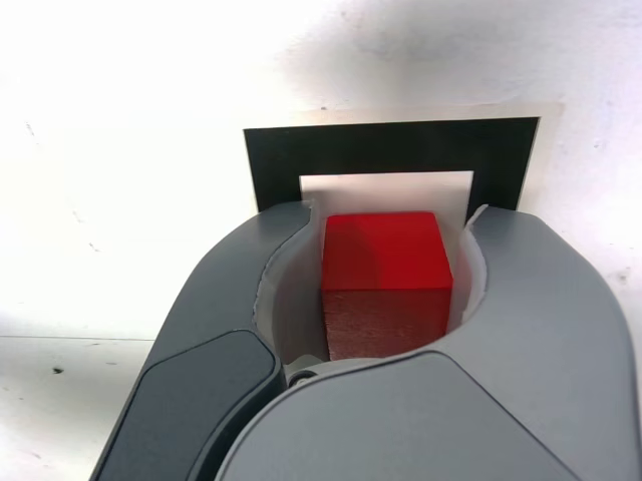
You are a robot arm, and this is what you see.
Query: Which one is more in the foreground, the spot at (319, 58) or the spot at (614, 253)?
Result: the spot at (319, 58)
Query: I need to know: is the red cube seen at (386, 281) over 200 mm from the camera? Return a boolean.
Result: false
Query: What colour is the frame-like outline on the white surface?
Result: The outline is black.
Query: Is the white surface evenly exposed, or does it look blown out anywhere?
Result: It looks very bright and washed out in places, especially on the left.
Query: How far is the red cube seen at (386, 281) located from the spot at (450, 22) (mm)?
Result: 78 mm
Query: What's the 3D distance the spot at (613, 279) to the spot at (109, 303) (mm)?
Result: 226 mm
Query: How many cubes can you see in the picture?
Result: There is one cube.
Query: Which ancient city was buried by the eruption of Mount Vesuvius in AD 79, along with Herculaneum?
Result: Pompeii
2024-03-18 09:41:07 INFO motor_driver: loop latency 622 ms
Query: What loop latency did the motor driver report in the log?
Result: The motor driver reported a loop latency of 622 ms.
